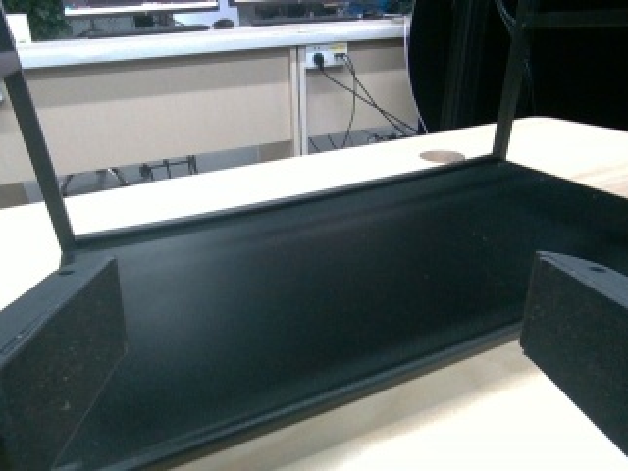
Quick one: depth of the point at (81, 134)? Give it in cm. 126.4 centimetres
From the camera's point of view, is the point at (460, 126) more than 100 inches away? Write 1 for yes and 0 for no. 0
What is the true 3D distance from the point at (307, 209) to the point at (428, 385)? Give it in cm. 14.1 centimetres
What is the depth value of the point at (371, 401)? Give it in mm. 147 millimetres
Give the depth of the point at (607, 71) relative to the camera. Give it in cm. 108.9 centimetres
